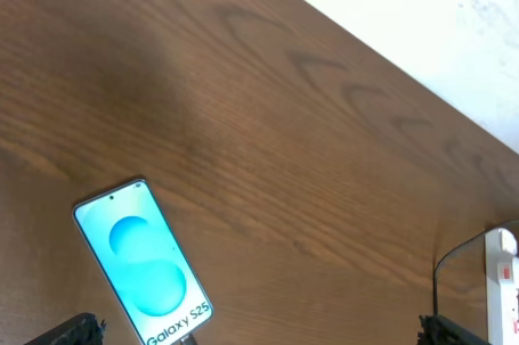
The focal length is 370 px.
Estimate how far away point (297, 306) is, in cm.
41.5
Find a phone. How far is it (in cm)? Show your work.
Position in the image: (155, 284)
Opposite edges: (106, 193), (183, 338)
Size in the image = sqrt((183 - 106)^2 + (338 - 193)^2) = 164 px
Real size: about 14.6 cm
Depth = focal length * real size / size in the image = 370 * 14.6 / 164 = 32.9 cm
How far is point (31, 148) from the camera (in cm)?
30.5
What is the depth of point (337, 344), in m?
0.44
